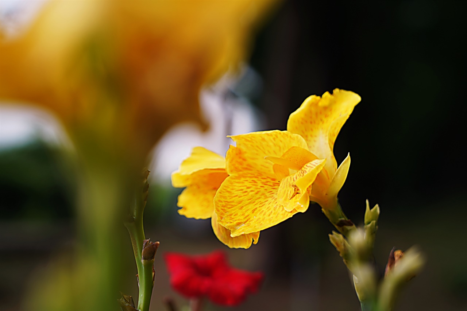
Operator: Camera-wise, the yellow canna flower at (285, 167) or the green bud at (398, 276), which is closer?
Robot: Comparing the yellow canna flower at (285, 167) with the green bud at (398, 276), the nearer to the camera is the green bud.
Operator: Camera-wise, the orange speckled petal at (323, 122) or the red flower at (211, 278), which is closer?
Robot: Comparing the orange speckled petal at (323, 122) with the red flower at (211, 278), the nearer to the camera is the orange speckled petal.
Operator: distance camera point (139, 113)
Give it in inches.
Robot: Seen from the camera, point (139, 113) lies at a depth of 10 in.
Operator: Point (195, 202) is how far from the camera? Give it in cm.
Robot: The depth of point (195, 202) is 39 cm.
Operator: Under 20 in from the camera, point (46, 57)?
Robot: yep
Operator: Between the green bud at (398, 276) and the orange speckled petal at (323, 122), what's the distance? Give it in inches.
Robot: A straight line from the green bud at (398, 276) to the orange speckled petal at (323, 122) would be 5 in long.
